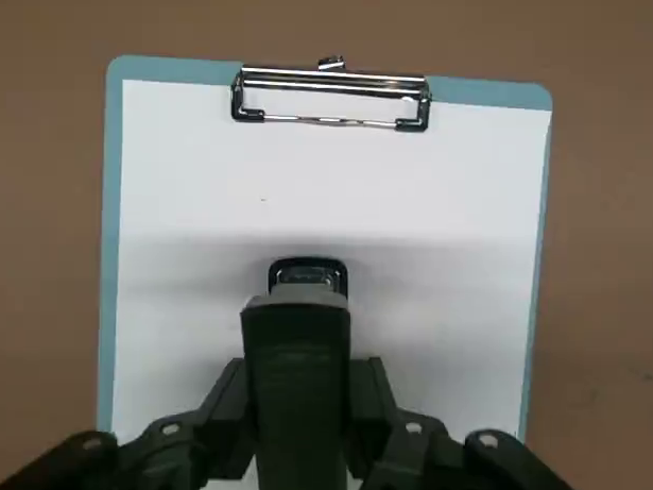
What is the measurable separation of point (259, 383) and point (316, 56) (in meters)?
0.159

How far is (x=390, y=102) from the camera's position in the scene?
7.97 inches

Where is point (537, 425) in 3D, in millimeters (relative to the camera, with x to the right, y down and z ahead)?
(112, 96, 214)

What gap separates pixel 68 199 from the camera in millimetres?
205

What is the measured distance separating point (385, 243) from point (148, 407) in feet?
0.482

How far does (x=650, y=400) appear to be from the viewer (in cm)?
21.5

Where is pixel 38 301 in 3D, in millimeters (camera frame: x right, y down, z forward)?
(-145, 28, 207)

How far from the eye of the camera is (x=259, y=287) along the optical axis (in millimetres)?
207

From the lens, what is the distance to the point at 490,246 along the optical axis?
208 millimetres

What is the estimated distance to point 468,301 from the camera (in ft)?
0.685

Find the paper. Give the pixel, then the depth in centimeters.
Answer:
(202, 202), 20.4 centimeters

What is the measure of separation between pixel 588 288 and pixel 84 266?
0.851ft

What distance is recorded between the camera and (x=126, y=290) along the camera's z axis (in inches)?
8.11

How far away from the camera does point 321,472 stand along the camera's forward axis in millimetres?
124

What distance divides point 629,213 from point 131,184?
255 mm
